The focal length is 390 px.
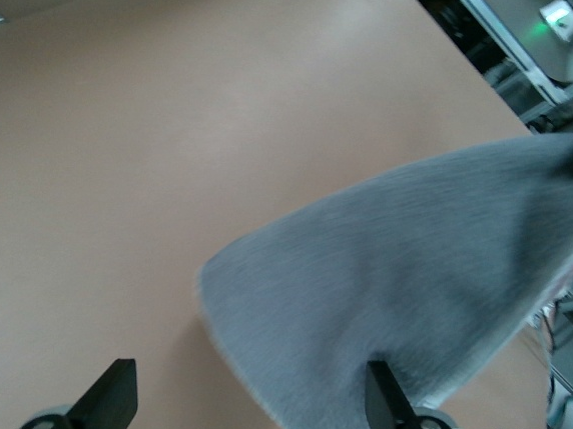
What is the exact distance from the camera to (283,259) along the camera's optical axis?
18.1cm

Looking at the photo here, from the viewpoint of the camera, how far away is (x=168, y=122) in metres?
0.579

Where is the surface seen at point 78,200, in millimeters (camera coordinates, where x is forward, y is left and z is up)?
(466, 254, 17)

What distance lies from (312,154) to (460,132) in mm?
554

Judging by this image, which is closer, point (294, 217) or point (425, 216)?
point (425, 216)

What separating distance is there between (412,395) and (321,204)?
0.282ft

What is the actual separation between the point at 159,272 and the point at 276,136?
0.325 meters

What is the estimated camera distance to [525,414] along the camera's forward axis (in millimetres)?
757

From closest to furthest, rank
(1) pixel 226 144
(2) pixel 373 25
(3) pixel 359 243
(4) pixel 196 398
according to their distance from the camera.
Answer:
(3) pixel 359 243
(4) pixel 196 398
(1) pixel 226 144
(2) pixel 373 25

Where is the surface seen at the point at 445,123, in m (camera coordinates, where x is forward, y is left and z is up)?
(1.033, -0.418, 0.240)

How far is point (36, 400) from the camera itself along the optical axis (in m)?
0.372

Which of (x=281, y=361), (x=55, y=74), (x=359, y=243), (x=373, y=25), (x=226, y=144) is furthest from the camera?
(x=373, y=25)

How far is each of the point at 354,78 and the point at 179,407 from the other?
0.748 metres

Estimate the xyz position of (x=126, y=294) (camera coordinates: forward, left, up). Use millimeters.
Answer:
(454, 190, -95)

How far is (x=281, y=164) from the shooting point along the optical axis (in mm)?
667

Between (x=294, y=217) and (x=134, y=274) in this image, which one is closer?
(x=294, y=217)

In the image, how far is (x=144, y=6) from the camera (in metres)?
0.640

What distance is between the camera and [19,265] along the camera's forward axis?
408mm

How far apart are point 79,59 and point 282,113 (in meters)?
0.337

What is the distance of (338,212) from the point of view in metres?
0.169

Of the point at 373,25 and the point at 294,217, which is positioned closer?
the point at 294,217

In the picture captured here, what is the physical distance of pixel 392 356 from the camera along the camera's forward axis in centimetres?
15.2

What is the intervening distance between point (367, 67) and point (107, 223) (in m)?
0.717
